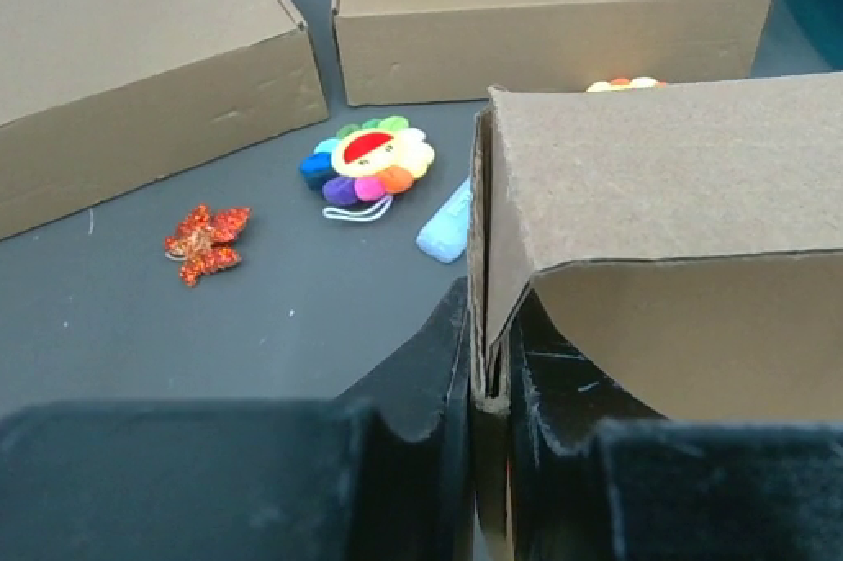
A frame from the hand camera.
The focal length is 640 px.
Compute the lateral displacement of the pale blue chalk at (444, 228) from the center of the fingertips. left 24 mm
Please say if the rainbow flower toy at (369, 159) is on the left or right of the tool. left
Lateral offset, tool tip to the small orange sparkly star at (207, 239)? left 143 mm
Tell me the distance from the camera to the small orange sparkly star at (207, 239). 319 mm
Would the hand remain short of the rainbow flower toy at (369, 159) following a 300 mm forward move along its axis? Answer yes or no. no
The pale blue chalk at (444, 228): still ahead of the fingertips after they advance 270 mm in the direction they face? Answer yes or no. no
